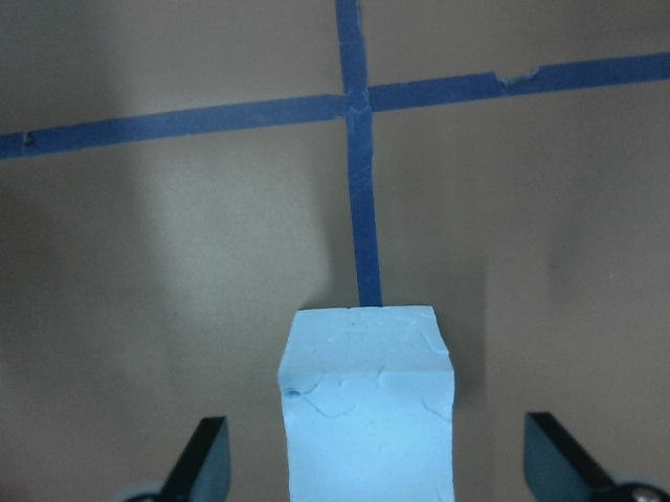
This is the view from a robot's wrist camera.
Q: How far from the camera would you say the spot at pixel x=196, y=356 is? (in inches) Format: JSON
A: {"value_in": 8.9}
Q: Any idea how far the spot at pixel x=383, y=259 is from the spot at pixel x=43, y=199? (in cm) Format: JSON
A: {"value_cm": 14.9}
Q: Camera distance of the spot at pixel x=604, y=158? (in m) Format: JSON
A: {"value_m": 0.193}
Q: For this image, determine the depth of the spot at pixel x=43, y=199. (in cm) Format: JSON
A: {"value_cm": 20.8}
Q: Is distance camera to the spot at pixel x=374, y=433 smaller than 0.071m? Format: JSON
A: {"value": false}
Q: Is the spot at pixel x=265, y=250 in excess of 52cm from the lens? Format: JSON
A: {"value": false}
